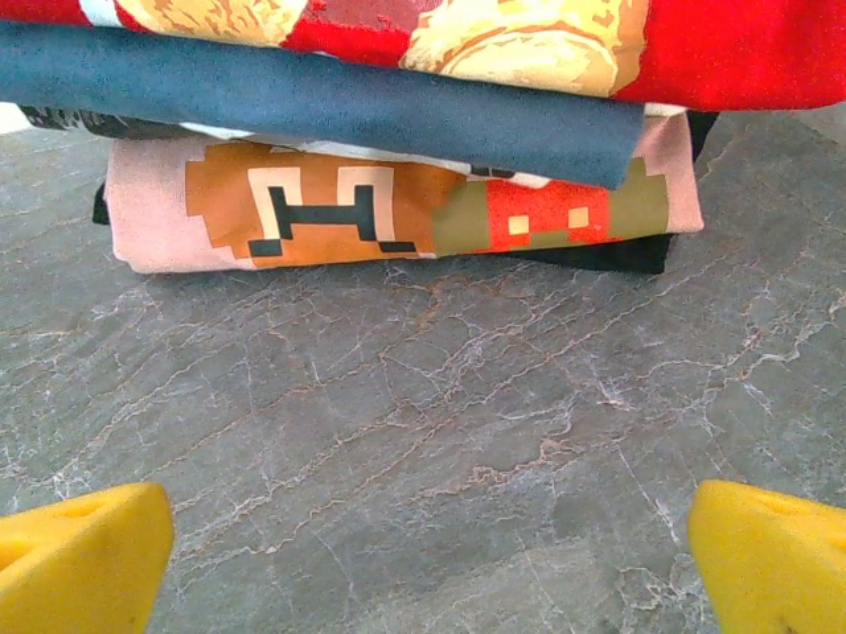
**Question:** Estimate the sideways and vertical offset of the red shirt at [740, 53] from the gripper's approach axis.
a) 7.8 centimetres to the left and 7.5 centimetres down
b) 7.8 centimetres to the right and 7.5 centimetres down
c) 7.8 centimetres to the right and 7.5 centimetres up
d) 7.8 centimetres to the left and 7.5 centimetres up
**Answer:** c)

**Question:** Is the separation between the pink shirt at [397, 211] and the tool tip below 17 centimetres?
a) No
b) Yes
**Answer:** b)

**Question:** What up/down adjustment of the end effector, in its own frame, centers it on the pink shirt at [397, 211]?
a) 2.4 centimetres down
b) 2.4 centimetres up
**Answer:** b)

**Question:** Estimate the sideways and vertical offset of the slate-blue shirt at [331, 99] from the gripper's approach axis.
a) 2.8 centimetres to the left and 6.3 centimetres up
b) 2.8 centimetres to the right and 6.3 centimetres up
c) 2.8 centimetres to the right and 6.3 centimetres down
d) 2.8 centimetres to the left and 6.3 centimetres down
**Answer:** a)

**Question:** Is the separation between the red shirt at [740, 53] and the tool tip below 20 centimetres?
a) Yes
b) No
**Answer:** a)

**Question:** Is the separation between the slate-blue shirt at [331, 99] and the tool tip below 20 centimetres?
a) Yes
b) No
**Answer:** a)

